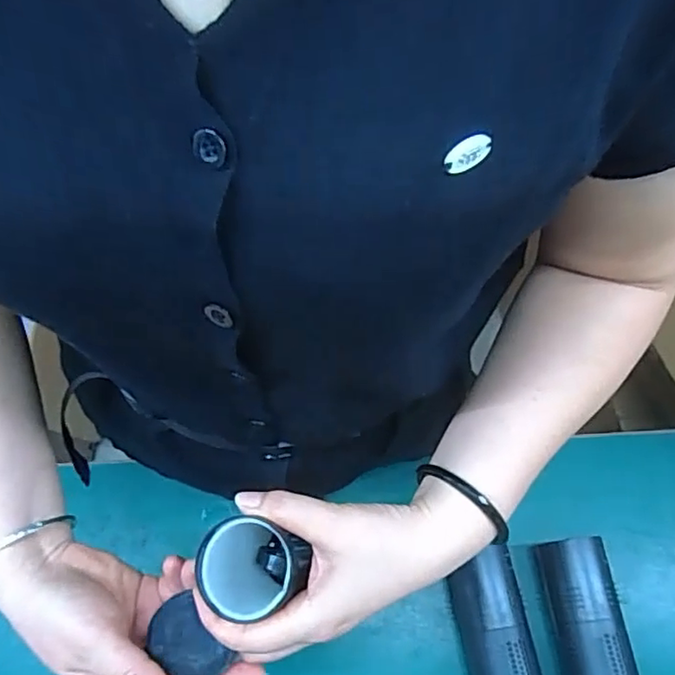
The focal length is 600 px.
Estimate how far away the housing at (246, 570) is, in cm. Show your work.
Edges: (194, 567), (310, 567)
Physical size: about 6.5 cm
Size in pixels = 310 - 194 = 116 px
Depth = focal length * physical size / size in pixels = 600 * 6.5 / 116 = 33.6 cm
